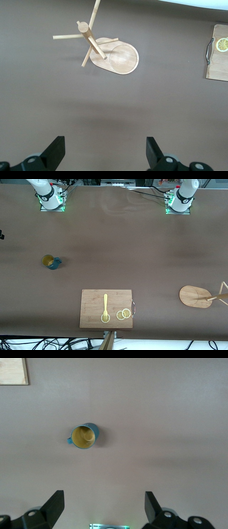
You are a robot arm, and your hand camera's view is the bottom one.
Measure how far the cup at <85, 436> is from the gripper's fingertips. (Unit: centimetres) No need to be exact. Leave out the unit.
41
